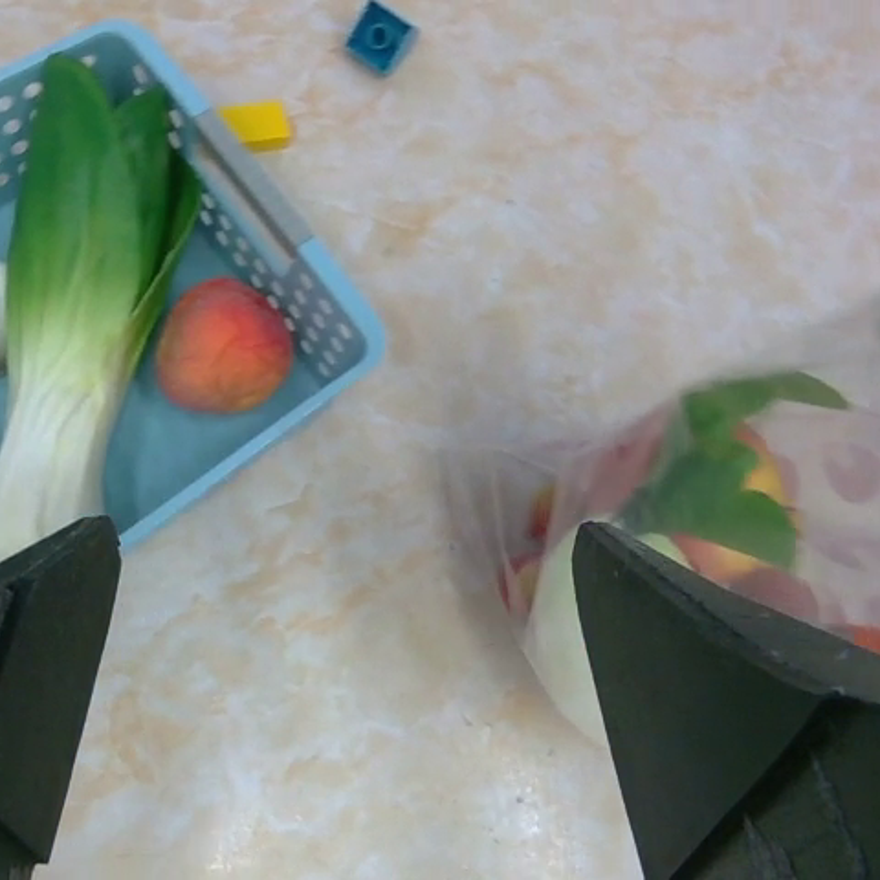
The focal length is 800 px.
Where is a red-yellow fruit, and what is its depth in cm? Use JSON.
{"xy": [226, 347], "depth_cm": 35.9}
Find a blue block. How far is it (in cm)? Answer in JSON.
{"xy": [382, 35], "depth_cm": 47.7}
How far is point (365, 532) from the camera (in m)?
0.416
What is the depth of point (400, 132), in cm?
48.4
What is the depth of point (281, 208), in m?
0.362
